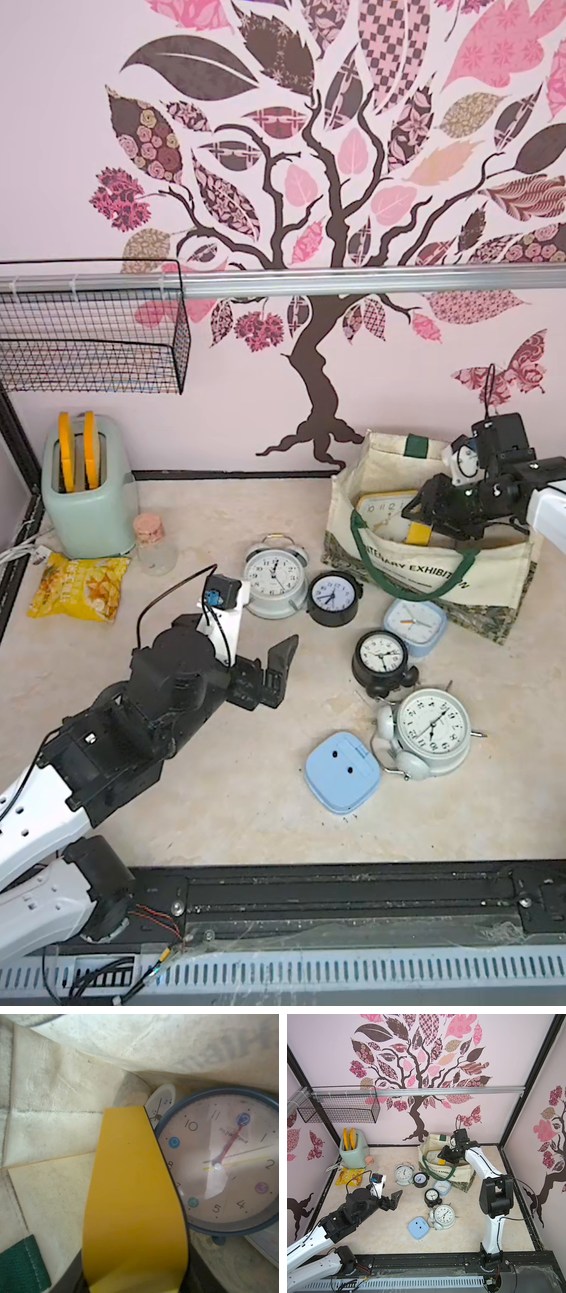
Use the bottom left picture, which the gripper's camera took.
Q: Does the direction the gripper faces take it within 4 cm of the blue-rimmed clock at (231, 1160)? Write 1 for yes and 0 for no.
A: 0
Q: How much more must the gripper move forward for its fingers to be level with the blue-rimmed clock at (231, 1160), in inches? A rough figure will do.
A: The blue-rimmed clock at (231, 1160) is 2 in ahead.
